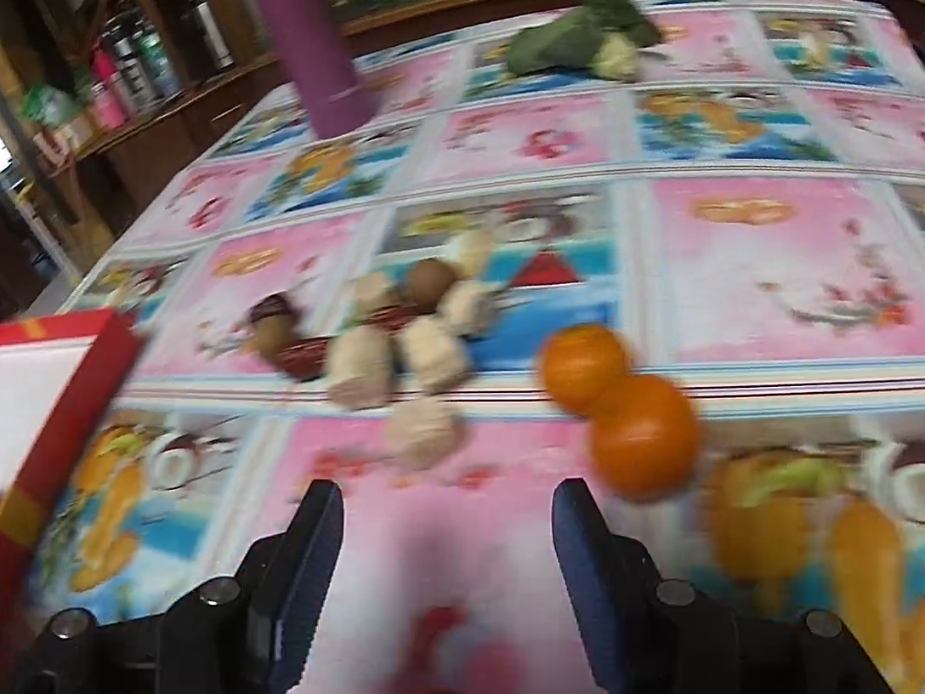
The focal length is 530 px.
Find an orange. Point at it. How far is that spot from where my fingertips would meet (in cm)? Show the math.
Where the fingertips would meet: at (449, 506), depth: about 12.9 cm
Orange: at (580, 359), depth: about 15.3 cm
Ahead = object depth - fingertip depth = 15.3 - 12.9 = 2.4 cm
Right of the fingertips: about 3.9 cm
Down from the fingertips: about -3.7 cm
Total distance = sqrt(ahead^2 + right^2 + down^2) = sqrt(2.4^2 + 3.9^2 + (-3.7)^2) = 5.9 cm
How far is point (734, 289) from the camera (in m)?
0.185
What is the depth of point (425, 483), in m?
0.169
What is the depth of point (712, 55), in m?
0.360
